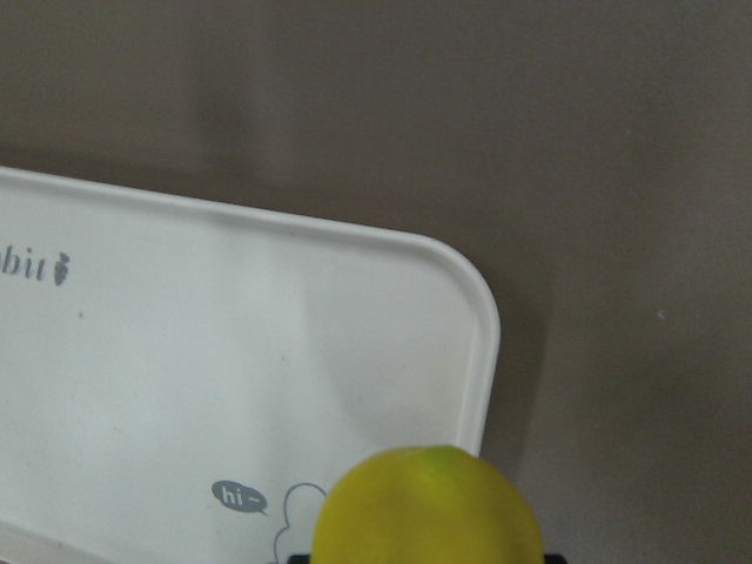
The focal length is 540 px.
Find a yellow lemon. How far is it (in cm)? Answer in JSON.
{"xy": [421, 504], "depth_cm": 13.3}
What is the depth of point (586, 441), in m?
0.20
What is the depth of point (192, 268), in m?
0.23
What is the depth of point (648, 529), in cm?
20.8
